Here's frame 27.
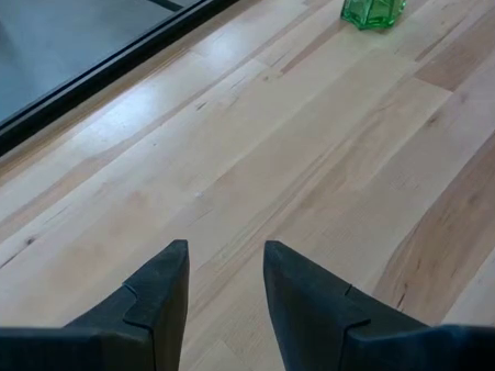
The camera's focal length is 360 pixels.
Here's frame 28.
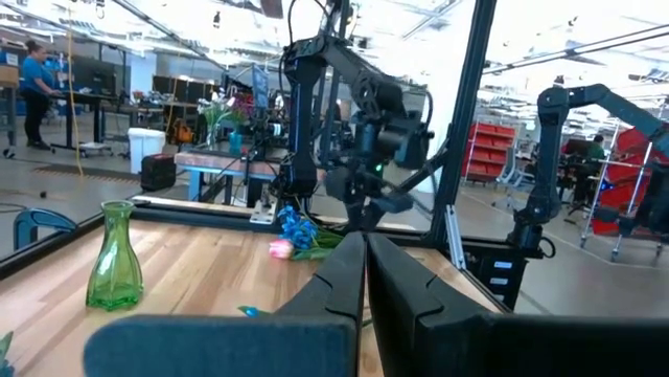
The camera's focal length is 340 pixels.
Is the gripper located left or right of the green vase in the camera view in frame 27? Left.
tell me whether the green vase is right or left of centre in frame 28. Left.
